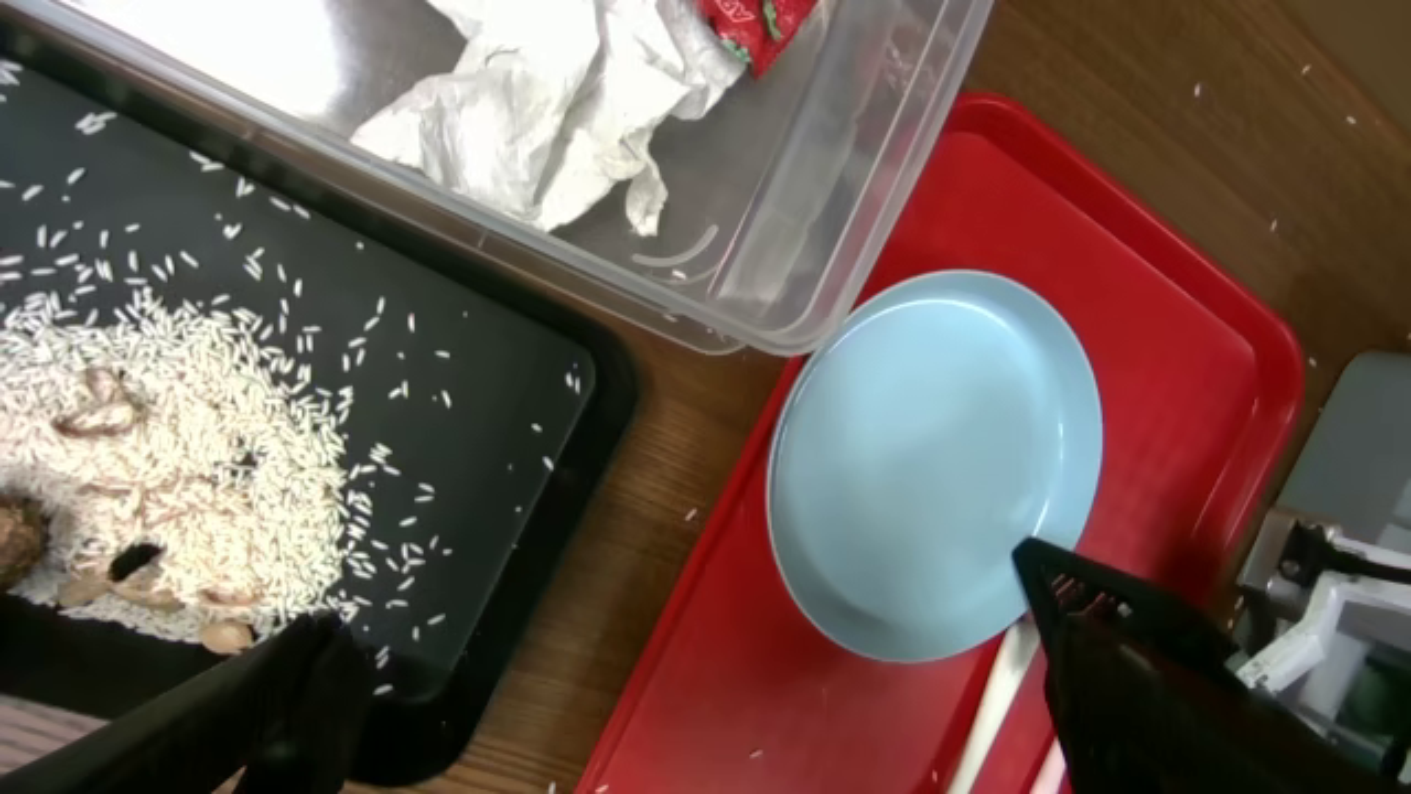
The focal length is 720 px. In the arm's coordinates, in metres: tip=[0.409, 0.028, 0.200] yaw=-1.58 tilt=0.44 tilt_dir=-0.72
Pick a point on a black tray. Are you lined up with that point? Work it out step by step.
Black tray: at (536, 371)
Spot straight below the gripper: (555, 419)
Gap right in the picture ≈ -0.007 m
Gap up in the picture ≈ 0.020 m
Picture right, in the arm's axes = (cos(yaw), sin(yaw)) = (cos(-1.58), sin(-1.58)) = (-0.009, -1.000)
Picture up, in the arm's axes = (-sin(yaw), cos(yaw)) = (1.000, -0.009)
Move = gap right × picture right + gap up × picture up = -0.007 × (-0.009, -1.000) + 0.020 × (1.000, -0.009) = (0.020, 0.007) m
New position = tip + move = (0.409, 0.028) + (0.020, 0.007) = (0.429, 0.035) m
Distance to move = √(0.020² + 0.007²) = 0.021 m
Lined up (within 0.02 m)? 0.021 ≥ 0.02, so no
